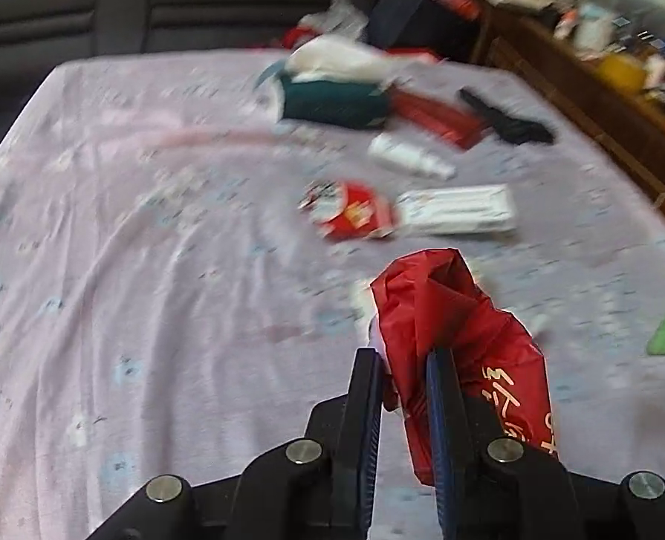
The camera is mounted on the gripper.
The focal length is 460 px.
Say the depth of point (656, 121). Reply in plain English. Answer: That's 66.9 cm.
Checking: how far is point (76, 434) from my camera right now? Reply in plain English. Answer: 26.4 cm or so.
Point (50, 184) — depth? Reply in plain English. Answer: The depth is 43.4 cm.
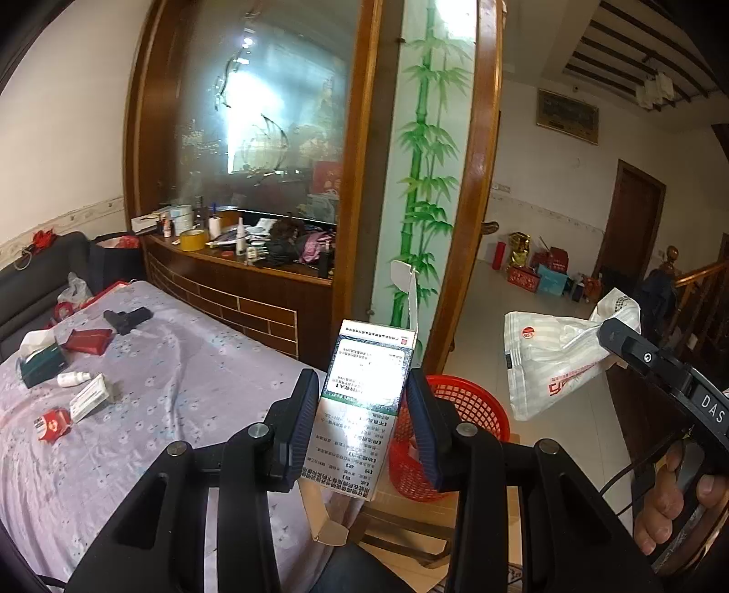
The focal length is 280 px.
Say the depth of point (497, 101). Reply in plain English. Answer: That's 36.3 cm.
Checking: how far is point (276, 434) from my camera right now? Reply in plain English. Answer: 7.5 cm or so.
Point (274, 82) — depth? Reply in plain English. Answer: The depth is 64.8 cm.
